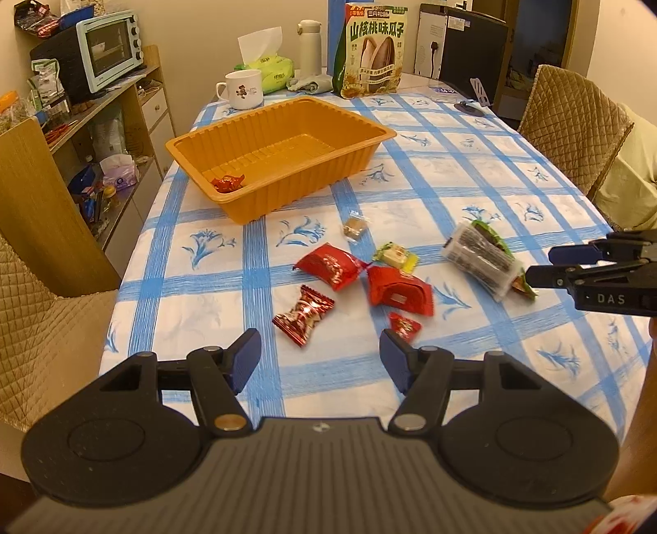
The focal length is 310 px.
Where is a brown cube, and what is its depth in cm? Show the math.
Pixel: (355, 226)
Endpoints: (346, 237), (363, 216)
Size in the image = √((363 − 346)² + (237 − 216)²) = 27 px
True size ≈ 3.2 cm
Depth = focal length × true size / size in the image = 310 × 3.2 / 27 = 36.7 cm
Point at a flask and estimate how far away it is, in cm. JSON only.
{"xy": [309, 41], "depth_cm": 73.2}
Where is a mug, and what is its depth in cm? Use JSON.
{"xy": [242, 88], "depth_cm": 58.5}
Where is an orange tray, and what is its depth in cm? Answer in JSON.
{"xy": [382, 132], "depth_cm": 40.9}
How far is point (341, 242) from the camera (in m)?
0.342
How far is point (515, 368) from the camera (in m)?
0.075
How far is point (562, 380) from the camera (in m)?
0.218
